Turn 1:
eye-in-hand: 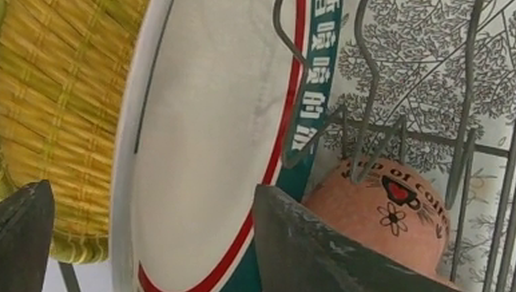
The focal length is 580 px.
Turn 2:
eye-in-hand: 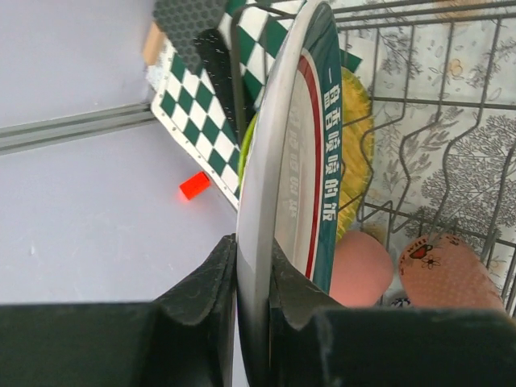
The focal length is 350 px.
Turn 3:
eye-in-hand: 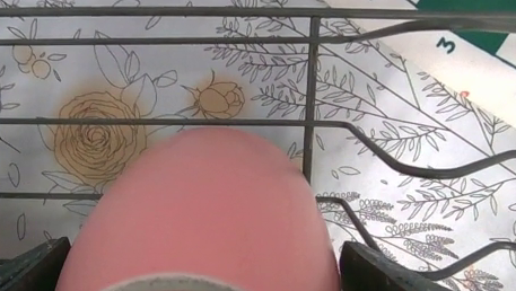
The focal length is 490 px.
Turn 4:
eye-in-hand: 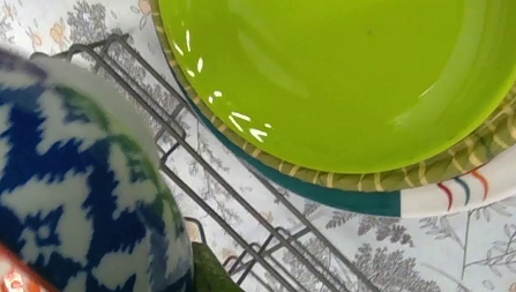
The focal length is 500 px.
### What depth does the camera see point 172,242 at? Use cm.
10.0

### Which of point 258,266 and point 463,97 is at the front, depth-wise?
point 463,97

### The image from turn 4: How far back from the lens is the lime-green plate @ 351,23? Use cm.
21.8

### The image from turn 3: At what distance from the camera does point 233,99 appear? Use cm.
20.9

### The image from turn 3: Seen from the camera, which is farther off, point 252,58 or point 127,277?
point 252,58

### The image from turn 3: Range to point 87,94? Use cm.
20.7

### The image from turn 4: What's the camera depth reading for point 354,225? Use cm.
32.2

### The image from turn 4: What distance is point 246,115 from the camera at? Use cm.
25.4

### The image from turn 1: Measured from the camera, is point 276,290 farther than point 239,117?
No

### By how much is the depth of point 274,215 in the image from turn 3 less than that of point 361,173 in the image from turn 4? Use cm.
13.4

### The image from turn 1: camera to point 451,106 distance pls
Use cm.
30.1

